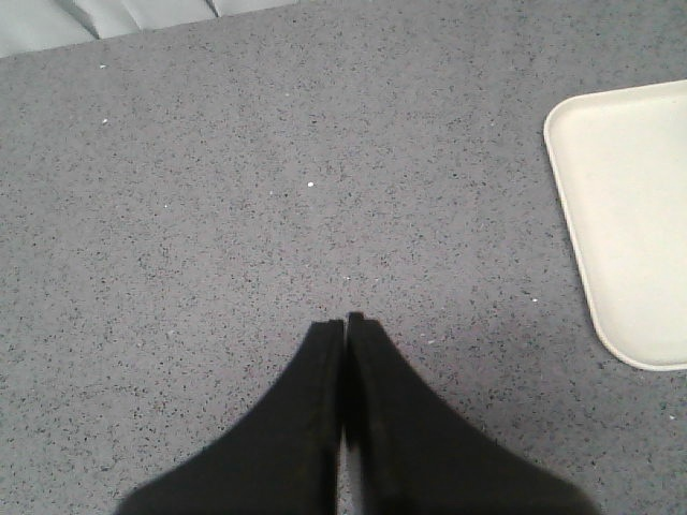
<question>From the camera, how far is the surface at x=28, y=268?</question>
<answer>Around 47.4 cm.</answer>
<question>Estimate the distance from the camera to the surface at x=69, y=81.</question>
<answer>Approximately 57.2 cm.</answer>
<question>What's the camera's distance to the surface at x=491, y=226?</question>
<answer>Close to 40.9 cm.</answer>
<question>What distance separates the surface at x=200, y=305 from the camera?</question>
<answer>Depth: 42.5 cm.</answer>
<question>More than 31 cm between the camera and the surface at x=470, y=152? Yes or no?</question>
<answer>yes</answer>
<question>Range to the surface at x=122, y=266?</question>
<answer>About 45.5 cm.</answer>
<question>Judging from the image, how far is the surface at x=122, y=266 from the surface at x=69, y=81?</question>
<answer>24.9 cm or so.</answer>
